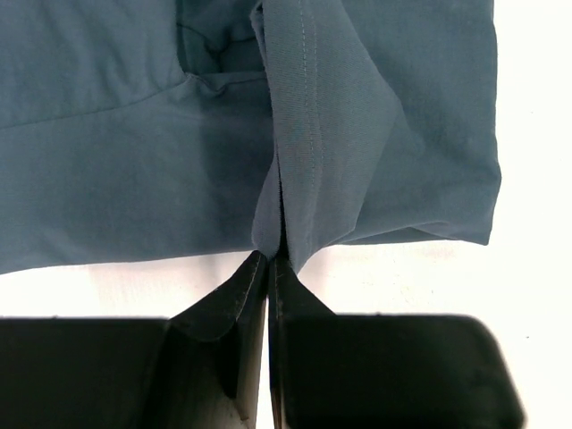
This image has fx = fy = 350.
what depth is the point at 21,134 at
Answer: 20.4 centimetres.
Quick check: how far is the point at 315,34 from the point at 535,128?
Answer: 19.3 centimetres.
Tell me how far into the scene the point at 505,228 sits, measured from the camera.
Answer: 24.2 centimetres.
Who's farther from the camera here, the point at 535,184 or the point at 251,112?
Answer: The point at 535,184.
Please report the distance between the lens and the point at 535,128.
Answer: 23.2 centimetres.
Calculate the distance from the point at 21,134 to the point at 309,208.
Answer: 18.3 centimetres.
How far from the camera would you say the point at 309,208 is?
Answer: 13.9 centimetres.
